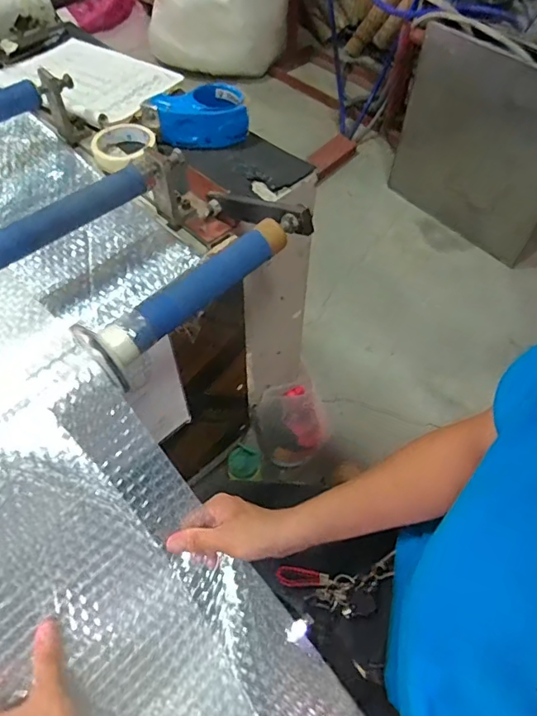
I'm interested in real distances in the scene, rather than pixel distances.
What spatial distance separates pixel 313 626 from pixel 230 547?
0.151 meters

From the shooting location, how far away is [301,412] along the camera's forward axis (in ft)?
3.910

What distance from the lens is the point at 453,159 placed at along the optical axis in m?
1.866

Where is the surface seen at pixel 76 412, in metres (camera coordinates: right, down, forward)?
(-0.165, 0.047, 0.414)

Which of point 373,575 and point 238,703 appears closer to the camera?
point 238,703

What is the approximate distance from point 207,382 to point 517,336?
1.246 metres

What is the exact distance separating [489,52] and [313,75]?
4.473 ft

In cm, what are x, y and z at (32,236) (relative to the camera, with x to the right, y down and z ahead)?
(-25.7, -13.2, 52.6)

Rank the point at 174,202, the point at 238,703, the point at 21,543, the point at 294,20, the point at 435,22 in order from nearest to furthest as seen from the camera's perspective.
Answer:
the point at 21,543 < the point at 238,703 < the point at 174,202 < the point at 435,22 < the point at 294,20

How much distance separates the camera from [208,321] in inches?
28.76

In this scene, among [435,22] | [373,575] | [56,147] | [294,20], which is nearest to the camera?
[373,575]

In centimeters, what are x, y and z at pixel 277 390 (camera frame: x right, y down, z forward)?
(2.0, 7.5, 111.2)

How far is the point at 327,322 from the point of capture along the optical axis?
4.958 ft

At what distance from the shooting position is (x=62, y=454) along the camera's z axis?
1.316 ft

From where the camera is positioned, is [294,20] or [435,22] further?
[294,20]

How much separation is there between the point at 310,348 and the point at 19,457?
3.607ft

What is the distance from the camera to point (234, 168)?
732 millimetres

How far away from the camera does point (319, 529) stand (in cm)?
45.7

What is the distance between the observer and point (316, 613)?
52.0cm

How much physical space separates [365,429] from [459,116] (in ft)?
3.718

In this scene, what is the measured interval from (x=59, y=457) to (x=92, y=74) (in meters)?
0.765

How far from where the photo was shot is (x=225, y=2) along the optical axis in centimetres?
205.5

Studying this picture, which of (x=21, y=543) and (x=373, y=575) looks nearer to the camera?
(x=21, y=543)
